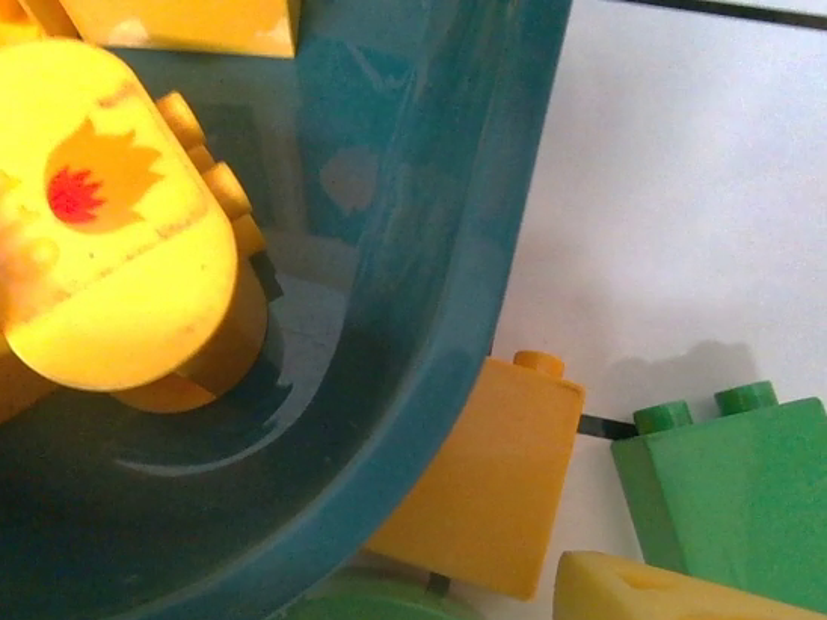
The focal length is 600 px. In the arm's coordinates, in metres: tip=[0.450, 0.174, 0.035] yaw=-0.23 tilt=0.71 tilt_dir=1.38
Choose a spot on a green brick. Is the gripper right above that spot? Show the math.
Green brick: at (729, 489)
Where the gripper would land: (356, 588)
Offset right in the image: about 0.064 m
Offset up in the image: about 0.015 m
Image right, in the arm's axes = (cos(yaw), sin(yaw)) = (cos(-0.23), sin(-0.23)) = (0.974, -0.228)
Image up, in the arm's axes = (-sin(yaw), cos(yaw)) = (0.228, 0.974)
Move = offset right * image right + offset up * image up = 0.064 * (0.974, -0.228) + 0.015 * (0.228, 0.974) = (0.066, 0.000) m
Goal = tip + move = (0.450, 0.174) + (0.066, 0.000) = (0.516, 0.174) m
Length of the move = sqrt(0.066^2 + 0.000^2) = 0.066 m
Lined up (within 0.02 m)? 0.066 >= 0.02, so no
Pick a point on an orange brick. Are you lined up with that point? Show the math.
Orange brick: at (495, 483)
Where the gripper would land: (356, 588)
Offset right in the image: about 0.024 m
Offset up in the image: about 0.017 m
Image right, in the arm's axes = (cos(yaw), sin(yaw)) = (cos(-0.23), sin(-0.23)) = (0.974, -0.228)
Image up, in the arm's axes = (-sin(yaw), cos(yaw)) = (0.228, 0.974)
Move = offset right * image right + offset up * image up = 0.024 * (0.974, -0.228) + 0.017 * (0.228, 0.974) = (0.027, 0.011) m
Goal = tip + move = (0.450, 0.174) + (0.027, 0.011) = (0.477, 0.185) m
Length of the move = sqrt(0.027^2 + 0.011^2) = 0.029 m
Lined up (within 0.02 m)? 0.029 >= 0.02, so no
